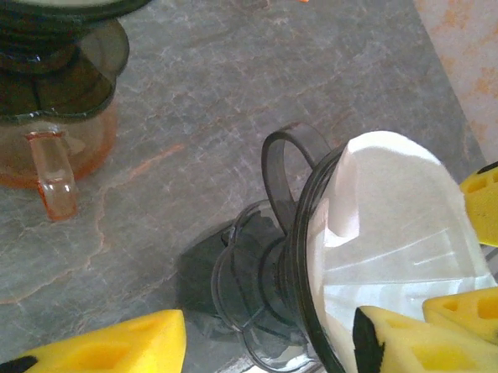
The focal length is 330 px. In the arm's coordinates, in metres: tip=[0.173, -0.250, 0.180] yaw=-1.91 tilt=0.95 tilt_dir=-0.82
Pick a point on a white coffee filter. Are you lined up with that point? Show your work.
White coffee filter: pixel (392, 241)
Where the gripper would land if it went straight down: (139, 325)
Offset right in the image ≈ 0.088 m
Offset up in the image ≈ 0.039 m
Image right, in the arm's axes = (cos(yaw), sin(yaw)) = (cos(-1.91), sin(-1.91)) = (-0.333, -0.943)
Image up, in the arm's axes = (-sin(yaw), cos(yaw)) = (0.943, -0.333)
Move = offset right * image right + offset up * image up = 0.088 * (-0.333, -0.943) + 0.039 * (0.943, -0.333) = (0.007, -0.096) m
New position = tip + move = (0.173, -0.250) + (0.007, -0.096) = (0.180, -0.346) m
Length of the move = sqrt(0.007^2 + (-0.096)^2) = 0.096 m
Lined up (within 0.02 m)? 0.096 >= 0.02, so no
